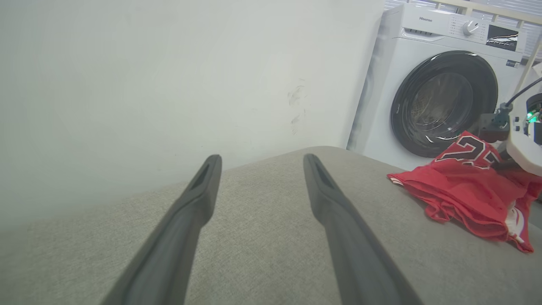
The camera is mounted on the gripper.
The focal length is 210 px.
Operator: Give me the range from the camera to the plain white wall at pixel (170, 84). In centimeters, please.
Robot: 43.7
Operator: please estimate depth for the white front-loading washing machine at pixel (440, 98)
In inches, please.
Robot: 40.4
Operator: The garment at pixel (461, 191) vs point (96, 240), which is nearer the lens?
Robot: point (96, 240)
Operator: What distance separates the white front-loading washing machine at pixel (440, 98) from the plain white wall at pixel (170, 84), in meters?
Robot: 1.221
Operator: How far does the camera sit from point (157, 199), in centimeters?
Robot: 28.2
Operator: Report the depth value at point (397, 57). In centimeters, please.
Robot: 92.2
